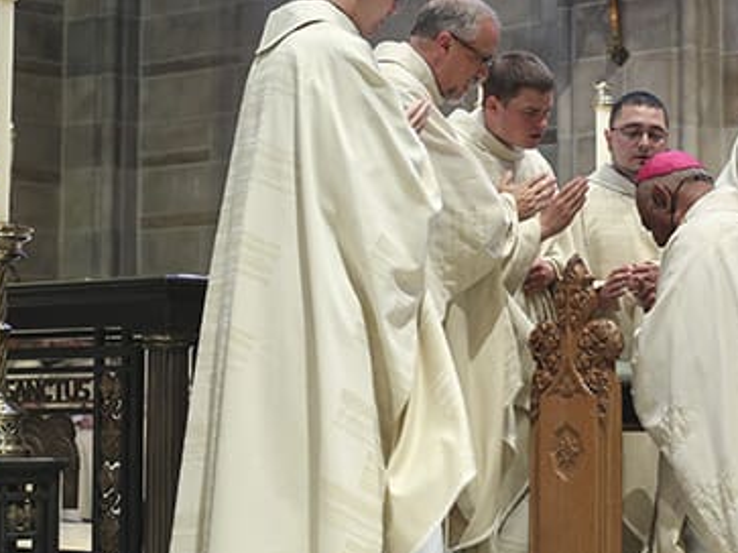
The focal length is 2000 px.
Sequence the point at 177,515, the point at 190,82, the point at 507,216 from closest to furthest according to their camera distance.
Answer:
the point at 177,515 < the point at 507,216 < the point at 190,82

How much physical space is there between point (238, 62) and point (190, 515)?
9351 millimetres

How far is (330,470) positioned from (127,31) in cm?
1005

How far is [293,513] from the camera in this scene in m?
4.23

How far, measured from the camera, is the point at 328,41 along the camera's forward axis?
4.42 m

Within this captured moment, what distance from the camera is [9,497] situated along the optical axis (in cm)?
474

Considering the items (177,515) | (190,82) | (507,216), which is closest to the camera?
(177,515)

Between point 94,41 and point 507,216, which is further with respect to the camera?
point 94,41

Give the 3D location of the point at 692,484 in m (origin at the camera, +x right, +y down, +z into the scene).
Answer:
(0.76, 0.49, 4.64)

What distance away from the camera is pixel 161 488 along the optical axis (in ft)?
16.7

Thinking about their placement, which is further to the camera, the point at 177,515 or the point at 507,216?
the point at 507,216

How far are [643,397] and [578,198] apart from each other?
67cm

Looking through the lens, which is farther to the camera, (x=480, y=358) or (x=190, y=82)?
(x=190, y=82)

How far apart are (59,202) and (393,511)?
32.3 ft

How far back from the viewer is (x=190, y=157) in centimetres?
1363

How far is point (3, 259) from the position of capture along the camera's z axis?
15.8 ft

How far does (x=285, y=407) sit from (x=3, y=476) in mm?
837

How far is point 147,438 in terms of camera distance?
513 centimetres

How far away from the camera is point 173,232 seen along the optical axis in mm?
13621

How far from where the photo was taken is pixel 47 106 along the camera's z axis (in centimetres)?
1388

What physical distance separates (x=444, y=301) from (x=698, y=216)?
72cm

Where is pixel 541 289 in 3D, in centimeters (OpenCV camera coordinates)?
(49, 4, 560)

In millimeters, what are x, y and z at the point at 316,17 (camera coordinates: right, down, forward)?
(-117, -578, 4479)
